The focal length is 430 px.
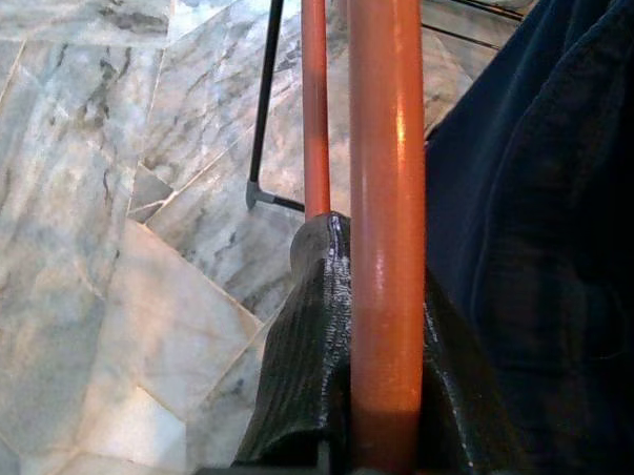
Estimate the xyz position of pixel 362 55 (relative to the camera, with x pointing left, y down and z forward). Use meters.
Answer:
(-0.006, -0.026, 0.060)

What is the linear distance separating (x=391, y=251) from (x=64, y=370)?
80.6 centimetres

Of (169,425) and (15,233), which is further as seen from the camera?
(15,233)

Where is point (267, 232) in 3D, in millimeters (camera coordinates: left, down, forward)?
(97, -8, 834)

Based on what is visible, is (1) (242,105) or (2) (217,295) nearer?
(2) (217,295)

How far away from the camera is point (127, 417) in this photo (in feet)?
2.260

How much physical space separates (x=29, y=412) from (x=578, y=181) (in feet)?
2.663

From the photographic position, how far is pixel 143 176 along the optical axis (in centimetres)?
85.6

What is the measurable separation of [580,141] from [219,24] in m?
1.050

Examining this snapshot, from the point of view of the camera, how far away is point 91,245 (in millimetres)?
791

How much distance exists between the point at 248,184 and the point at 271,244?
0.403 feet

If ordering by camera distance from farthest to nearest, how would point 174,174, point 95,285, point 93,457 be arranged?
point 174,174 > point 95,285 > point 93,457

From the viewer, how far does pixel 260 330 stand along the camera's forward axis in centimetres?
76.2

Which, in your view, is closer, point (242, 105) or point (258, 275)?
point (258, 275)

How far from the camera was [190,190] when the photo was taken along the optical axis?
853mm

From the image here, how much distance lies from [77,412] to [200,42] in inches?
32.16

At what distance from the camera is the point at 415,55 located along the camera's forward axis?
6.0cm

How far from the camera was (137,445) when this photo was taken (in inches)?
26.64

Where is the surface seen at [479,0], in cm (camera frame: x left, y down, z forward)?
(-44.0, -64.0, 112.7)

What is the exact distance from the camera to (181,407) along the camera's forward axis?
2.305 feet

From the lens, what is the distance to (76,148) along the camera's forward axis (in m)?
0.865

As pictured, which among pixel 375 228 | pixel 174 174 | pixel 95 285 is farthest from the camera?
pixel 174 174

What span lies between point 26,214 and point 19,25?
49.1 cm
